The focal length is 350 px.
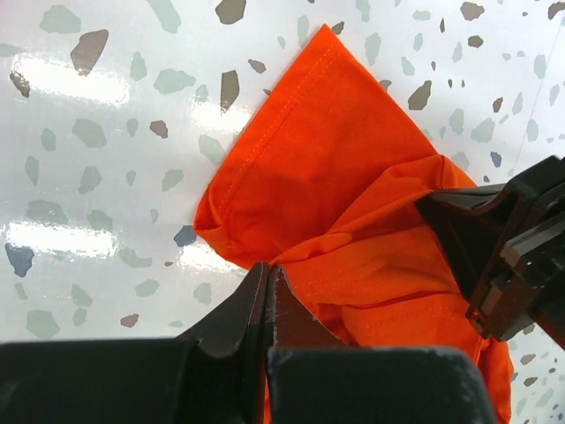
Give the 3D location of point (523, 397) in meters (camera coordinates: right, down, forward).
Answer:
(0.250, 0.194, 0.362)

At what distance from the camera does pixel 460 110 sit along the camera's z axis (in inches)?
10.13

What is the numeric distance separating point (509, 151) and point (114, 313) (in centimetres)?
32.0

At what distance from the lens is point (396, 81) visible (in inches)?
9.28

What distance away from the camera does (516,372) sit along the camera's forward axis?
349 mm

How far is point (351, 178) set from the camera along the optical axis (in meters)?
0.24

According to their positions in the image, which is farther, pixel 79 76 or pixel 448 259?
pixel 448 259

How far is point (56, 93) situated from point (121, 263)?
9.9 cm

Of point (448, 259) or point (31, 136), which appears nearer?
point (31, 136)

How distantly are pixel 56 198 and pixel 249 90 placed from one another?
12.4cm

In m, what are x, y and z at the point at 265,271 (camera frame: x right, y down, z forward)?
(-0.009, 0.021, 0.131)

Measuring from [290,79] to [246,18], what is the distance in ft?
0.14

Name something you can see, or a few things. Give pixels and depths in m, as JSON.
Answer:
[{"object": "orange cloth", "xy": [344, 221], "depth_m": 0.220}]

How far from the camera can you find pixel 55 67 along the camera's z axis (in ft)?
0.57

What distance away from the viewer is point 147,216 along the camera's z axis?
204mm

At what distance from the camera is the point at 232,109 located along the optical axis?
0.21m

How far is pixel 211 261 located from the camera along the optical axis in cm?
22.2

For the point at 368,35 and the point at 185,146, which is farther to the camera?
the point at 368,35
